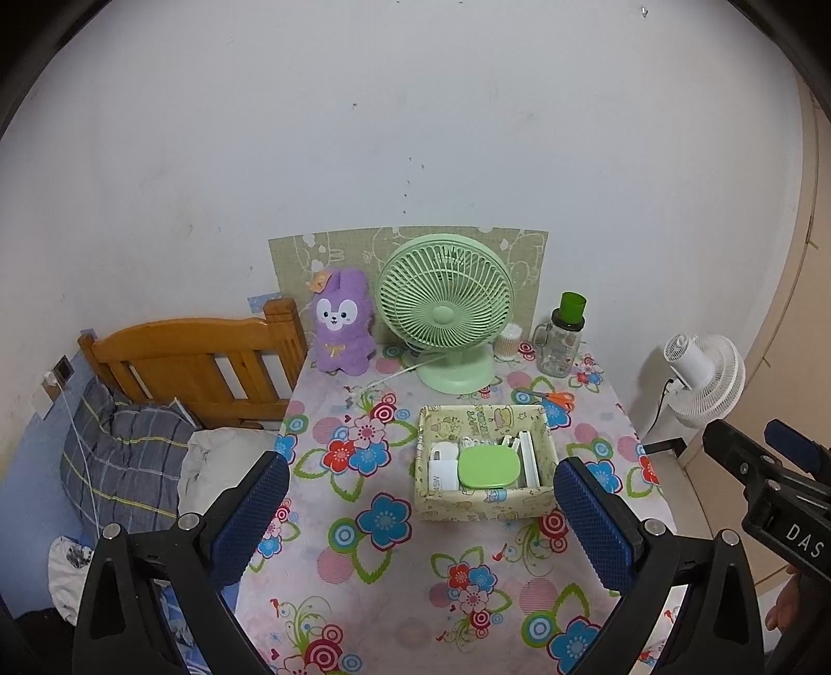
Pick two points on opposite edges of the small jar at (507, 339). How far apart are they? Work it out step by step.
Physical size ≈ 9.0 cm
Endpoints: (502, 360), (512, 322)
Apparent size = √((512 − 502)² + (360 − 322)²) = 39 px
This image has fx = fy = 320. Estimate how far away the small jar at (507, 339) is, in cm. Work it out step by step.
Depth = focal length × physical size ÷ apparent size = 320 × 9.0 ÷ 39 = 73.8 cm
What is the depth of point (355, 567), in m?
0.380
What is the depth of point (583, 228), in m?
0.590
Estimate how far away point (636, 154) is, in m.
0.458
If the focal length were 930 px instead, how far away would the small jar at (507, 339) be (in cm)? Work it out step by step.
Depth = focal length × physical size ÷ apparent size = 930 × 9.0 ÷ 39 = 214.6 cm
